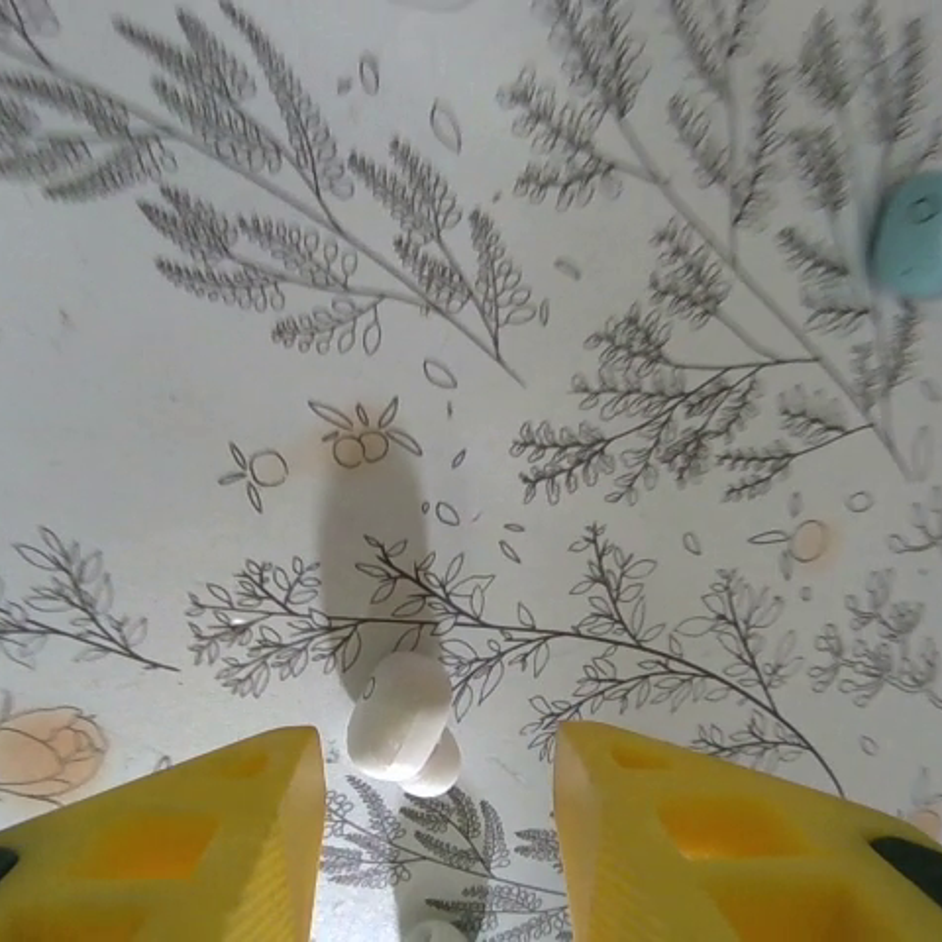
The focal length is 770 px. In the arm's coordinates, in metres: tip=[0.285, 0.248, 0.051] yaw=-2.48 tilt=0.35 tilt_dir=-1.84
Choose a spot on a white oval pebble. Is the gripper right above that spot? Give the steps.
White oval pebble: pixel (397, 721)
Going straight down, the gripper lands at: (371, 628)
Error right in the picture ~ 0.001 m
Error up in the picture ~ -0.011 m
Picture right, in the arm's axes = (cos(yaw), sin(yaw)) = (cos(-2.48), sin(-2.48)) = (-0.789, -0.614)
Picture up, in the arm's axes = (-sin(yaw), cos(yaw)) = (0.614, -0.789)
Move = error right * picture right + error up * picture up = 0.001 * (-0.789, -0.614) + (-0.011) * (0.614, -0.789) = (-0.008, 0.008) m
New position = tip + move = (0.285, 0.248) + (-0.008, 0.008) = (0.277, 0.256) m
Distance to move = sqrt((-0.008)**2 + 0.008**2) = 0.011 m
Lined up (within 0.02 m)? 0.011 < 0.02, so yes
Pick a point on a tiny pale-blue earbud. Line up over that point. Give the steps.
Tiny pale-blue earbud: pixel (933, 216)
Going straight down, the gripper lands at: (371, 628)
Error right in the picture ~ 0.098 m
Error up in the picture ~ 0.067 m
Picture right, in the arm's axes = (cos(yaw), sin(yaw)) = (cos(-2.48), sin(-2.48)) = (-0.789, -0.614)
Picture up, in the arm's axes = (-sin(yaw), cos(yaw)) = (0.614, -0.789)
Move = error right * picture right + error up * picture up = 0.098 * (-0.789, -0.614) + 0.067 * (0.614, -0.789) = (-0.036, -0.113) m
New position = tip + move = (0.285, 0.248) + (-0.036, -0.113) = (0.249, 0.135) m
Distance to move = sqrt((-0.036)**2 + (-0.113)**2) = 0.119 m
Lined up before moving (within 0.02 m)? 0.119 >= 0.02, so no
